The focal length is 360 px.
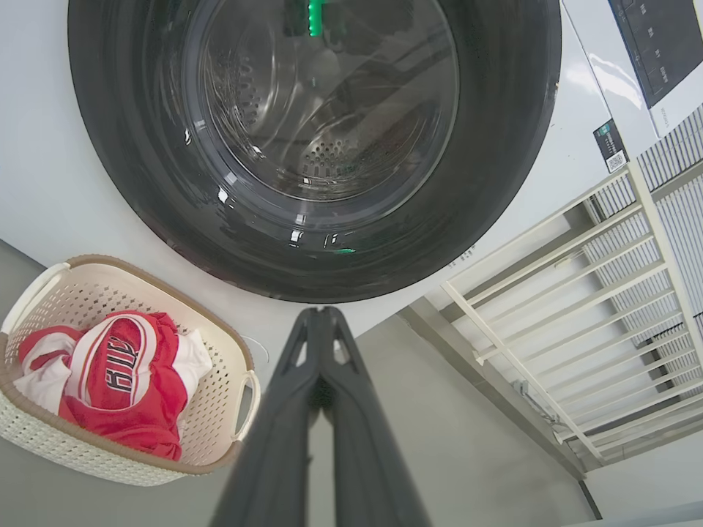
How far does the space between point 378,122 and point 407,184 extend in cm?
8.4

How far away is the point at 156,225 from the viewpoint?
1.482 ft

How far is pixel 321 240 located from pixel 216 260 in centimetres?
14.6

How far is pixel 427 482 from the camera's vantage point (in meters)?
1.087

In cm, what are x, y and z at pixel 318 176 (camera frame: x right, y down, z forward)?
(-4.4, -11.7, 48.6)

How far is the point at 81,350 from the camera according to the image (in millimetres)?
415

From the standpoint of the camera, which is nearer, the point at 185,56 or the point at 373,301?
the point at 185,56

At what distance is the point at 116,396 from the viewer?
43.2 centimetres

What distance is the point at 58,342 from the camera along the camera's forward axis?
0.411 m

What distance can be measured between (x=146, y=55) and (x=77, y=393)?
0.399m

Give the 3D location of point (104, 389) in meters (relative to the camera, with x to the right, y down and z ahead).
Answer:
(-0.314, 0.161, 0.422)

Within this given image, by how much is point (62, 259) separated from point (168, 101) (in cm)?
29.5

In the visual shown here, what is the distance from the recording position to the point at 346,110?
17.49 inches

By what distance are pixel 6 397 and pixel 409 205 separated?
19.31 inches

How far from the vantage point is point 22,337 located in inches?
14.81

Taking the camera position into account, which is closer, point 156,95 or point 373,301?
point 156,95

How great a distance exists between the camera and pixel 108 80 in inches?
14.50

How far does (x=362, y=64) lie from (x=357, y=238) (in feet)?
0.697

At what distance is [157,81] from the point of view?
0.389m

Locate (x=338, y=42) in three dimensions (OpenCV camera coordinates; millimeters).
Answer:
(-14, -242, 396)
